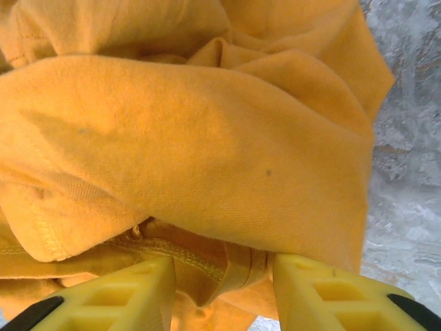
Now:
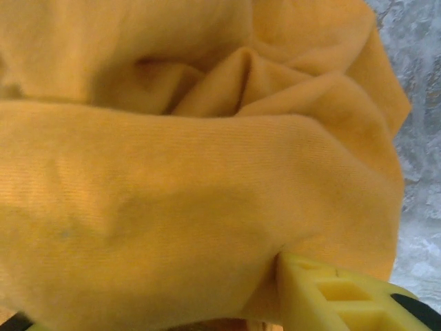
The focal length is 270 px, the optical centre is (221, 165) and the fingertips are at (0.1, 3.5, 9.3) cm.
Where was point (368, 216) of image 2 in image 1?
[336, 164]
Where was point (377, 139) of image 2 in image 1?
[345, 105]
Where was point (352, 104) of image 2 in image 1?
[313, 75]
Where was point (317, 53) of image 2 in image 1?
[290, 38]
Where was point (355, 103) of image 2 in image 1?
[316, 74]
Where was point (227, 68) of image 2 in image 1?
[203, 53]
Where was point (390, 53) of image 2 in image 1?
[377, 34]
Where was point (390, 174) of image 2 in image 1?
[361, 134]
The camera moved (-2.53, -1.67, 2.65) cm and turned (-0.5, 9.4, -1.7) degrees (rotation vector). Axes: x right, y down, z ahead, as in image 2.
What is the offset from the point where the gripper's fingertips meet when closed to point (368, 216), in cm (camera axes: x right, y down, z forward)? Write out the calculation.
In image 1: (336, 164)
Lens distortion: small
Corrected for the turn = (336, 164) rotated by (0.5, -9.4, 1.7) degrees = (287, 164)
Parallax in x = 287 − 368 = -81 px
Pixels from centre = 287 − 221 = 66 px
Depth = (focal length × move right − pixels from centre × move ahead) / parallax = (270 × (-2.53) − 66 × 2.65) / (-81) = (-683.1 − 174.9) / (-81) = -858 / (-81) = 10.6 cm
Right of the camera = (x − centre x) × depth / focal length = (368 − 221) × 10.6 / 270 = 5.8 cm
Down from the camera = (y − centre y) × depth / focal length = (216 − 165) × 10.6 / 270 = 2.0 cm
Offset = (right, down, depth) − fingertips = (5.8, 2.0, 10.6) − (0.1, 3.5, 9.3) = (5.7, -1.5, 1.3) cm
Would closing now pinch that exact spot? no
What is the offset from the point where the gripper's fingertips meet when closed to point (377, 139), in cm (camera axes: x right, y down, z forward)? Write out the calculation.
In image 1: (345, 105)
Lens distortion: small
Corrected for the turn = (345, 105) rotated by (0.5, -9.4, 1.7) degrees = (296, 109)
Parallax in x = 296 − 377 = -81 px
Pixels from centre = 296 − 221 = 75 px
Depth = (focal length × move right − pixels from centre × move ahead) / parallax = (270 × (-2.53) − 75 × 2.65) / (-81) = (-683.1 − 198.75) / (-81) = -881.85 / (-81) = 10.9 cm
Right of the camera = (x − centre x) × depth / focal length = (377 − 221) × 10.9 / 270 = 6.3 cm
Down from the camera = (y − centre y) × depth / focal length = (139 − 165) × 10.9 / 270 = -1.0 cm
Offset = (right, down, depth) − fingertips = (6.3, -1.0, 10.9) − (0.1, 3.5, 9.3) = (6.2, -4.5, 1.6) cm
Would closing now pinch that exact spot? no
